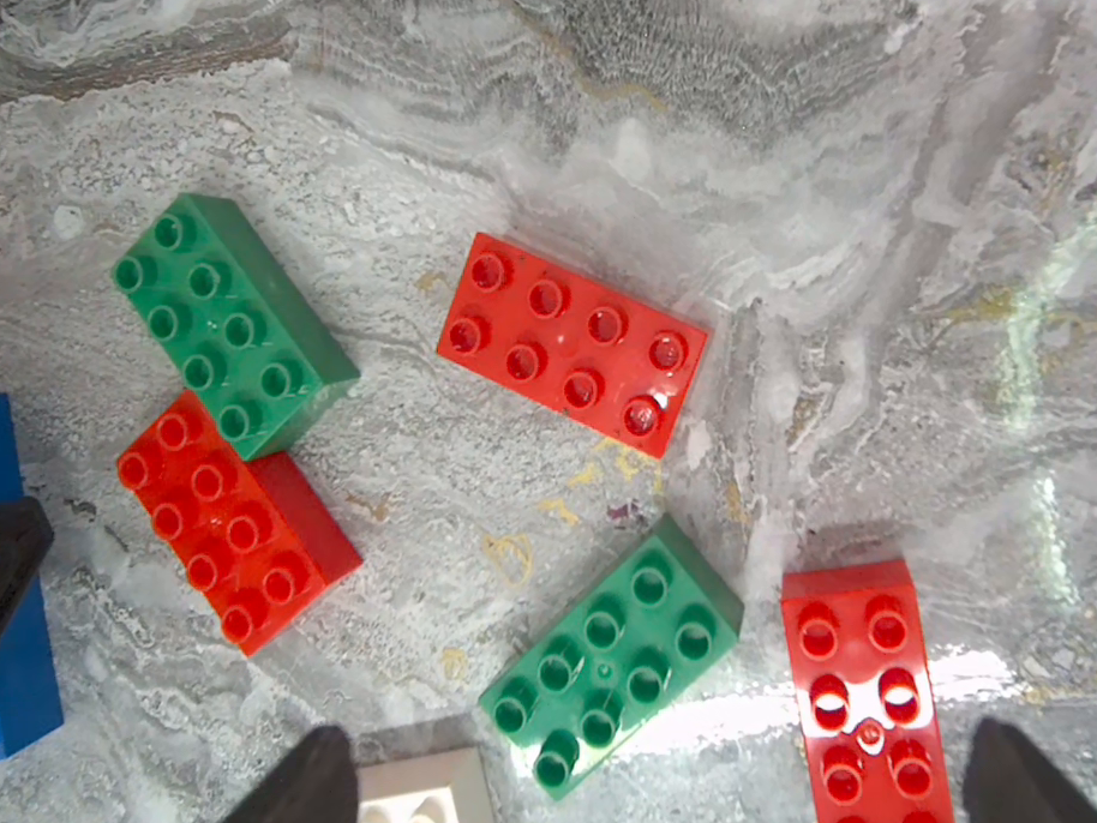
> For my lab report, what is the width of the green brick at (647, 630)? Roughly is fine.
3 cm.
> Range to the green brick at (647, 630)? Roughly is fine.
20 cm.
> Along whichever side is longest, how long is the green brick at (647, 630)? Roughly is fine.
7 cm.
